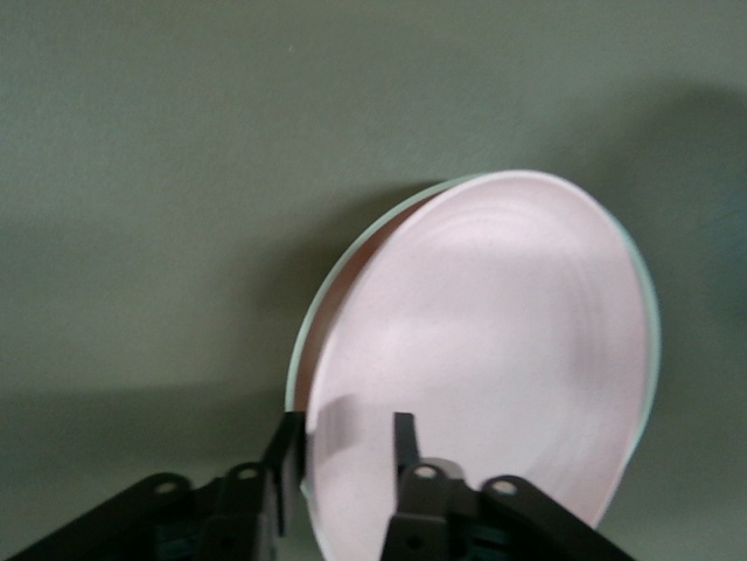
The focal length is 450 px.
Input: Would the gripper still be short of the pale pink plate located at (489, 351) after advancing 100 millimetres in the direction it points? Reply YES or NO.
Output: NO
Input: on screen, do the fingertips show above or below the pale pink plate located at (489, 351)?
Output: below
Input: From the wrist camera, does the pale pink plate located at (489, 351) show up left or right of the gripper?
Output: right
